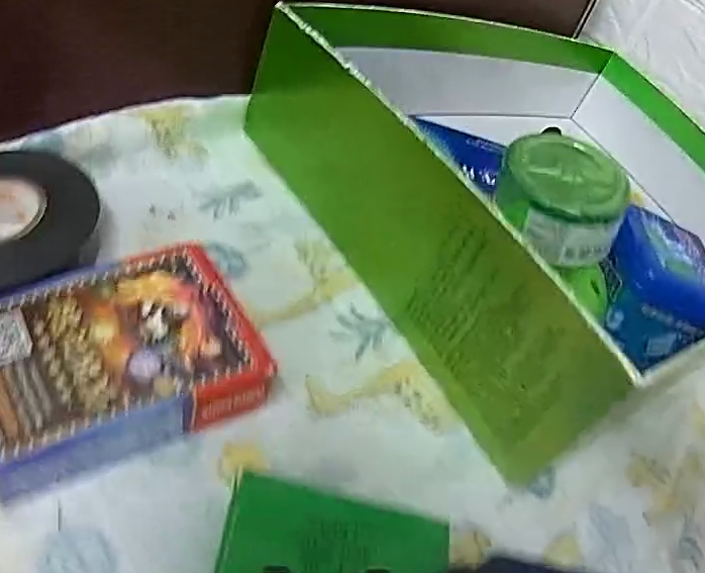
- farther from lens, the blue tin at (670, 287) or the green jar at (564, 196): The blue tin
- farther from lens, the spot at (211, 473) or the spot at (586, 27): The spot at (586, 27)
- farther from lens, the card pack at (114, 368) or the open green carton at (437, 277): The open green carton
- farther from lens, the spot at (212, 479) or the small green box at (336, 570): The spot at (212, 479)
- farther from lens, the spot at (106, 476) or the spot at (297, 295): The spot at (297, 295)
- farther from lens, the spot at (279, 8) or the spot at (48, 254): The spot at (279, 8)
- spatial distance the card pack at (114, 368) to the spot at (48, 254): 5.0 cm
